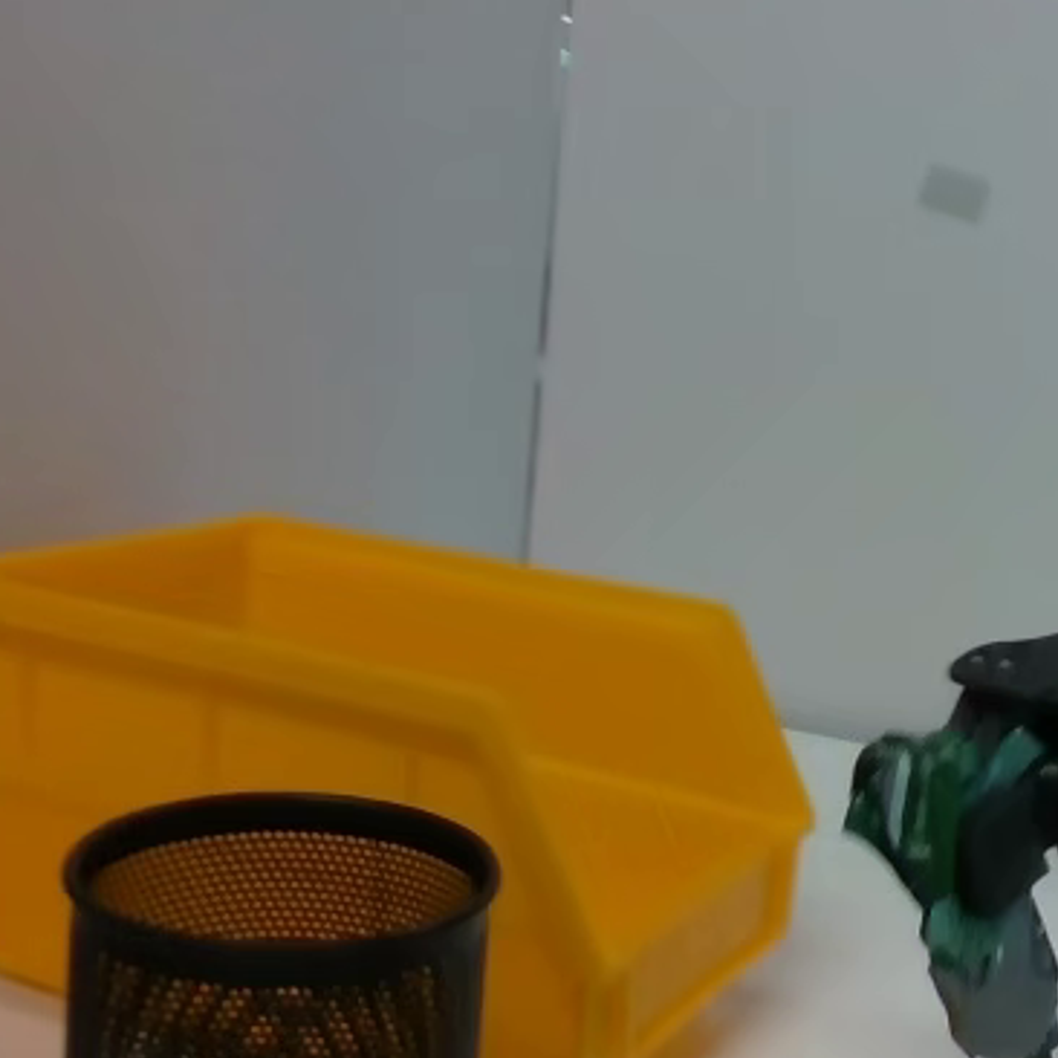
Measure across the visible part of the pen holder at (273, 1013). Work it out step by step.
Actual span ≈ 7.4 cm
Edges: (69, 1004), (477, 1008)
Span in pixels = √((477 - 69)² + (1008 - 1004)²) = 408 px
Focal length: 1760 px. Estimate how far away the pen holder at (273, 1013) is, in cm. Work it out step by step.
Distance from the camera = focal length · actual span / span in pixels = 1760 · 7.4 / 408 = 31.9 cm
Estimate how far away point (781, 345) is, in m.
0.845
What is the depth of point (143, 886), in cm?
36.4
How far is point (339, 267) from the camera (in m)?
0.701
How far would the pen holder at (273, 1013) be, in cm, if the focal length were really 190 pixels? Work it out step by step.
Distance from the camera = focal length · actual span / span in pixels = 190 · 7.4 / 408 = 3.4 cm
